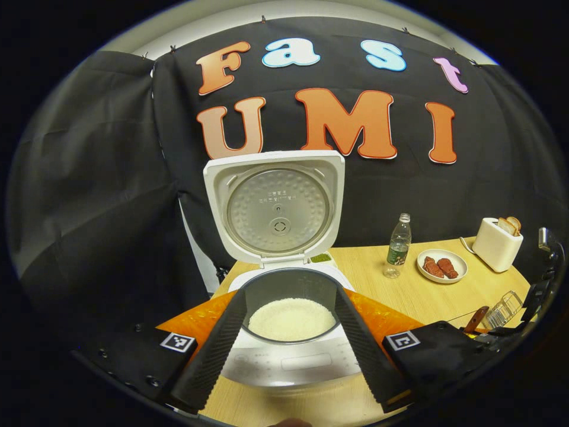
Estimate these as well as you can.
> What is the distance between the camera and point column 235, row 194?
about 311 millimeters
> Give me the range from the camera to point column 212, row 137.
about 696 millimeters
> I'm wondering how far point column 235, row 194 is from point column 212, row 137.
about 550 millimeters
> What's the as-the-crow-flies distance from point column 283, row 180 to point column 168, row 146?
about 777 millimeters
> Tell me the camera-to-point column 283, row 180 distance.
about 300 millimeters
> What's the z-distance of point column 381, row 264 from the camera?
about 566 millimeters
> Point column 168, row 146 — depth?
about 740 millimeters
